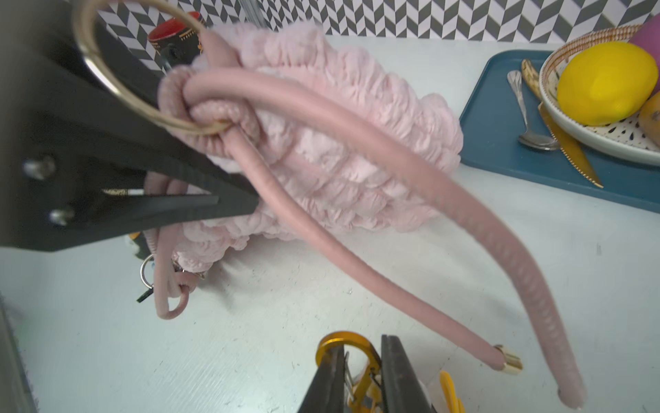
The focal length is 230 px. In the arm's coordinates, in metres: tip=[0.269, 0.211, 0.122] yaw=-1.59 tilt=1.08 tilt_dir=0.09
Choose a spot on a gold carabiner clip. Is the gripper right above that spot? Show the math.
Gold carabiner clip: at (344, 336)
Where the gripper would land: (351, 346)
Error right in the picture ≈ -0.002 m
Error up in the picture ≈ 0.003 m
Picture right, in the arm's axes = (cos(yaw), sin(yaw)) = (cos(-1.59), sin(-1.59)) = (-0.019, -1.000)
Picture up, in the arm's axes = (-sin(yaw), cos(yaw)) = (1.000, -0.019)
Move = error right × picture right + error up × picture up = -0.002 × (-0.019, -1.000) + 0.003 × (1.000, -0.019) = (0.003, 0.002) m
Goal = tip + move = (0.269, 0.211) + (0.003, 0.002) = (0.272, 0.213) m
Distance to move = √(0.003² + 0.002²) = 0.004 m
Lined up (within 0.02 m)? 0.004 < 0.02, so yes
